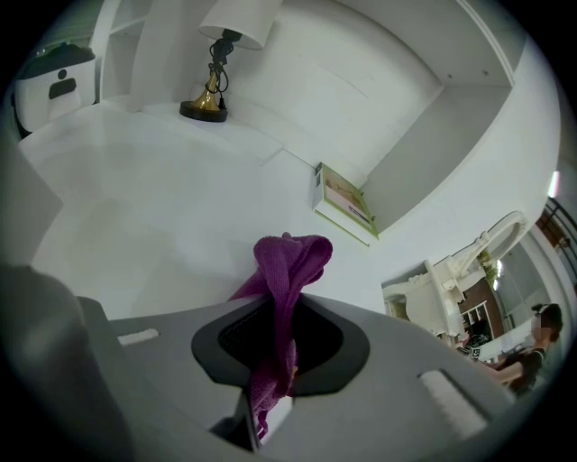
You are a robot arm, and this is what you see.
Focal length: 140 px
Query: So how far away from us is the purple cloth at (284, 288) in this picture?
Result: The range from the camera to the purple cloth at (284, 288) is 9.5 cm.
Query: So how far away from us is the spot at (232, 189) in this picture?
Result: The range from the camera to the spot at (232, 189) is 18.0 cm.
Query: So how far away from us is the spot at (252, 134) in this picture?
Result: The range from the camera to the spot at (252, 134) is 32.4 cm.
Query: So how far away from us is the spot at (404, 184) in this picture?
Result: The range from the camera to the spot at (404, 184) is 24.9 cm.
